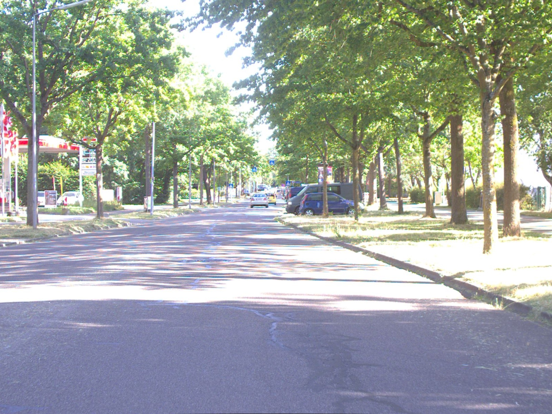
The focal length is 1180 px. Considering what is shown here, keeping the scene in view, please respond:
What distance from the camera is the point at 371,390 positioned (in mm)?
9184

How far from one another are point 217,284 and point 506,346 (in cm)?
767

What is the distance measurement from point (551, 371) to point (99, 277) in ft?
36.3

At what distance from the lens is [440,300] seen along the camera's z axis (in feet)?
56.0

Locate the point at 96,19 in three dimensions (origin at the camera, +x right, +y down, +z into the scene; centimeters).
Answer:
(-785, -815, 5164)

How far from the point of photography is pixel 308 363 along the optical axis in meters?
10.5

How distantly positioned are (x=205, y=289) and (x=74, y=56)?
3012cm

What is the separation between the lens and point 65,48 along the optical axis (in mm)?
48109

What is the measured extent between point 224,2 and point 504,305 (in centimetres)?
1103

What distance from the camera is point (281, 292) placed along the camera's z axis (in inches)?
701

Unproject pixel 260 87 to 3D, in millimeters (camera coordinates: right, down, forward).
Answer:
(-683, -5217, 51840)

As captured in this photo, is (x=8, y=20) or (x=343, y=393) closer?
(x=343, y=393)

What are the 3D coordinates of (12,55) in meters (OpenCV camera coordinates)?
(-10.92, -6.24, 48.87)

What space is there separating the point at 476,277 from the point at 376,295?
8.64ft

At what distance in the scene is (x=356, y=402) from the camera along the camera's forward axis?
8.67 m

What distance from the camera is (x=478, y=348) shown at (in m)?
11.8

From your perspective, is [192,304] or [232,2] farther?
[232,2]

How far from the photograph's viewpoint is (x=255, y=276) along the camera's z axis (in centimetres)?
2076

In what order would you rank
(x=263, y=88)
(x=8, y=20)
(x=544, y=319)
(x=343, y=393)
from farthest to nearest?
(x=263, y=88), (x=8, y=20), (x=544, y=319), (x=343, y=393)

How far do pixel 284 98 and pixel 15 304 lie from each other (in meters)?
35.3

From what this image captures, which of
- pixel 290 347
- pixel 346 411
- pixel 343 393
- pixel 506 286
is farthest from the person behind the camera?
pixel 506 286

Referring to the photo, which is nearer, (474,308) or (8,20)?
(474,308)

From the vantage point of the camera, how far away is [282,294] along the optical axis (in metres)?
17.5
